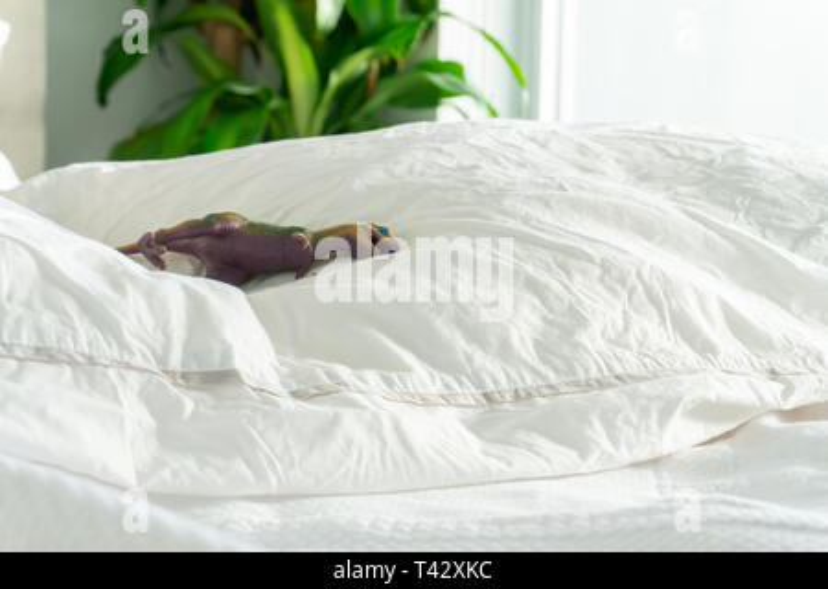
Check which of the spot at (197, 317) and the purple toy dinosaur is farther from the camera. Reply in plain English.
The purple toy dinosaur is more distant.

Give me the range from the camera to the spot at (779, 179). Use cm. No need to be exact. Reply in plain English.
Around 154 cm.

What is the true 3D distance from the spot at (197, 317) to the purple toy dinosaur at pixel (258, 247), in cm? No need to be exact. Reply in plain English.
Around 20 cm.

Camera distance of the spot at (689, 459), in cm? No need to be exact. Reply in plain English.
It's roughly 128 cm from the lens.

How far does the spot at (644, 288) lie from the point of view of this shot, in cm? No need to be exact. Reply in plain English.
136 cm, roughly.

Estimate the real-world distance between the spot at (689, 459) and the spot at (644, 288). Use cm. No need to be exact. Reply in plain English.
They're about 16 cm apart.

